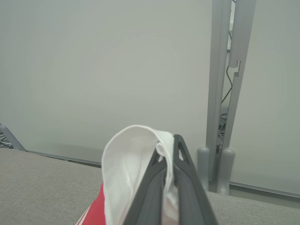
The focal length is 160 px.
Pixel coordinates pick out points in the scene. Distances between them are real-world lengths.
> Judging from the image, how far is the spot at pixel column 11, row 166 from the spot at pixel column 25, row 190?
The spot at pixel column 25, row 190 lies at a distance from the spot at pixel column 11, row 166 of about 10 centimeters.
> Judging from the image, how far is the spot at pixel column 22, row 164 from the spot at pixel column 12, row 195?
The spot at pixel column 12, row 195 lies at a distance from the spot at pixel column 22, row 164 of about 9 centimeters.
> Judging from the image, how far is the spot at pixel column 48, row 186 from the spot at pixel column 60, row 221?
The spot at pixel column 60, row 221 lies at a distance from the spot at pixel column 48, row 186 of about 9 centimeters.
> Now determine: the spot at pixel column 39, row 161 or the spot at pixel column 25, row 190, which is farther from the camera?
Between the spot at pixel column 39, row 161 and the spot at pixel column 25, row 190, the greater distance from the camera belongs to the spot at pixel column 39, row 161.
